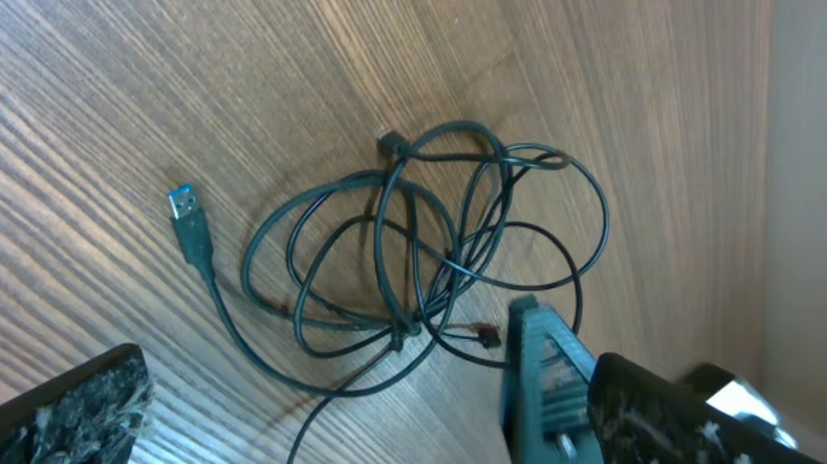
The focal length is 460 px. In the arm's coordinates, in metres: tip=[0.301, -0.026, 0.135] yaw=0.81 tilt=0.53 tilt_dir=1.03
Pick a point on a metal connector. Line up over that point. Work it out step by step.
Metal connector: at (182, 196)
Going straight down, the gripper lands at: (213, 185)
Gap right in the image ≈ -0.016 m
Gap up in the image ≈ -0.002 m
Image right, in the arm's axes = (cos(yaw), sin(yaw)) = (cos(0.81), sin(0.81)) = (0.689, 0.724)
Image up, in the arm's axes = (-sin(yaw), cos(yaw)) = (-0.724, 0.689)
Move = gap right · image right + gap up · image up = -0.016 · (0.689, 0.724) + (-0.002) · (-0.724, 0.689) = (-0.010, -0.013) m
Target = tip + move = (0.301, -0.026) + (-0.010, -0.013) = (0.291, -0.039) m
Distance to move = √((-0.010)² + (-0.013)²) = 0.016 m
Lined up to begin with (within 0.02 m)? 0.016 < 0.02, so yes
